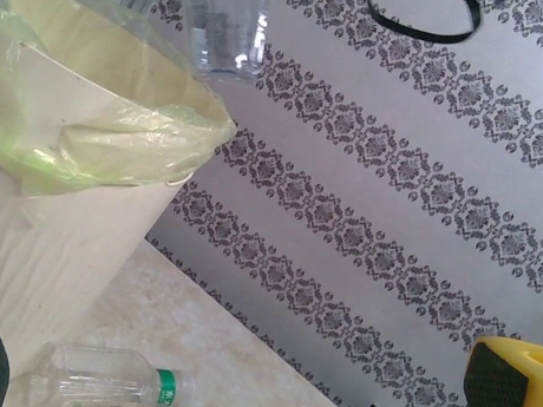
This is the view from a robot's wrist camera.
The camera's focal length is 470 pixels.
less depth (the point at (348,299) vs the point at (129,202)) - The point at (129,202)
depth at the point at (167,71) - 49.4 centimeters
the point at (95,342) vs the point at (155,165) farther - The point at (95,342)
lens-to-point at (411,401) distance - 75.9 centimeters
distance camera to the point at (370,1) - 66.6 centimeters
